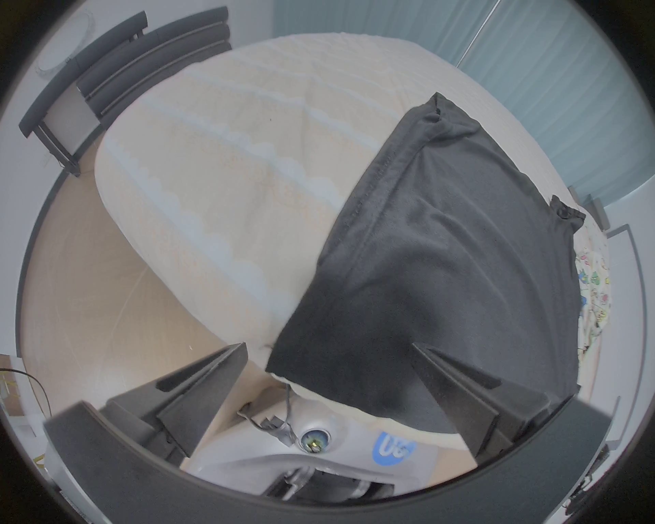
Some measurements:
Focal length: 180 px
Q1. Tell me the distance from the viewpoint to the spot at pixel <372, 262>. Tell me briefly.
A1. Approximately 3.9 inches.

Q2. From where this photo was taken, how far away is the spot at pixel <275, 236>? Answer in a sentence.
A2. Its depth is about 4.0 inches.

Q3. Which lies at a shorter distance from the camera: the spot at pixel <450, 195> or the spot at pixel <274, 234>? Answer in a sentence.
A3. The closer one is the spot at pixel <274, 234>.

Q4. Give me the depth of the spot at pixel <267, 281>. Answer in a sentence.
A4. Its depth is about 3.8 inches.

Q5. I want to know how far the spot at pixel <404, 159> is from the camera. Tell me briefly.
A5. About 5.0 inches from the camera.

